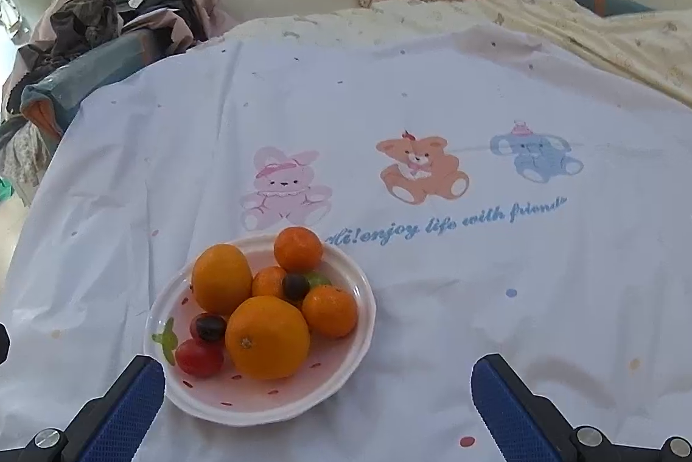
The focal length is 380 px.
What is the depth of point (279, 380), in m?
0.281
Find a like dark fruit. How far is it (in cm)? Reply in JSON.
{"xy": [209, 329], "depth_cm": 27.7}
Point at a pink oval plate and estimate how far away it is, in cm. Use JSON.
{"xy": [229, 398], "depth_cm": 26.8}
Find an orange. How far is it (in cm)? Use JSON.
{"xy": [266, 337], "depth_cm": 25.5}
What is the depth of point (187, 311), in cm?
33.3
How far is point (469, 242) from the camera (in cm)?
33.8
